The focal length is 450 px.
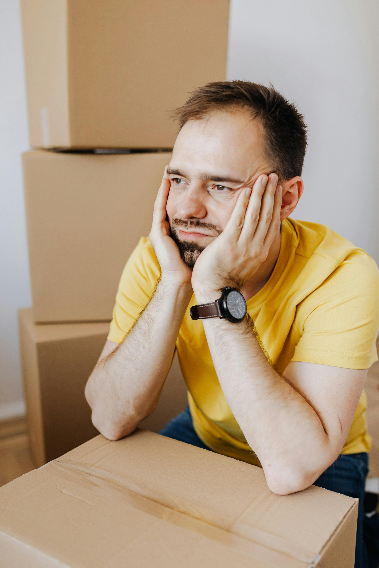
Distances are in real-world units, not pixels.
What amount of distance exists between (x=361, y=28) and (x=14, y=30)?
1.65 m

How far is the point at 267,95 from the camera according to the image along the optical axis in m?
0.86

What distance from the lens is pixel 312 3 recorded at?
2.04 metres

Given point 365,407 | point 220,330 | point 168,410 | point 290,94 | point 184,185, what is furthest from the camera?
point 290,94

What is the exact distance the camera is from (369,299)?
802mm

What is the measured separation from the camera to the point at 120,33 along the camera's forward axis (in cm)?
108

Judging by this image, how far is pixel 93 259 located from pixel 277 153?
2.03 feet

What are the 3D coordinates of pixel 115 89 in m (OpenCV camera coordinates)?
(-0.18, -0.48, 1.11)

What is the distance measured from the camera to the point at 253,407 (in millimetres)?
708

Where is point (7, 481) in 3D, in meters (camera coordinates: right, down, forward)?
(-0.58, 0.63, 1.46)

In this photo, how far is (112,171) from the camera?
1204mm

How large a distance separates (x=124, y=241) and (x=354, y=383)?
0.75 metres

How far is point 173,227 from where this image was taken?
2.96 ft

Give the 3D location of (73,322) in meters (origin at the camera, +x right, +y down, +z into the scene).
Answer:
(-0.34, 0.11, 1.34)

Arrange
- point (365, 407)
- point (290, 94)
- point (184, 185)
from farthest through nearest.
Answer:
point (290, 94) → point (365, 407) → point (184, 185)

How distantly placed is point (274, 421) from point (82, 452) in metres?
0.31

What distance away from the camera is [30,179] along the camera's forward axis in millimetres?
1187

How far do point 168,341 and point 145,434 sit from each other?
169 mm

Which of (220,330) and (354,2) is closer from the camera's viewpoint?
(220,330)

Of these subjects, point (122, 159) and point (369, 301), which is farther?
point (122, 159)

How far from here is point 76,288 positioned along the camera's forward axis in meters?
1.29

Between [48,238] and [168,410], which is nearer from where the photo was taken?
[48,238]

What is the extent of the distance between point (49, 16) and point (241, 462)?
1087 millimetres
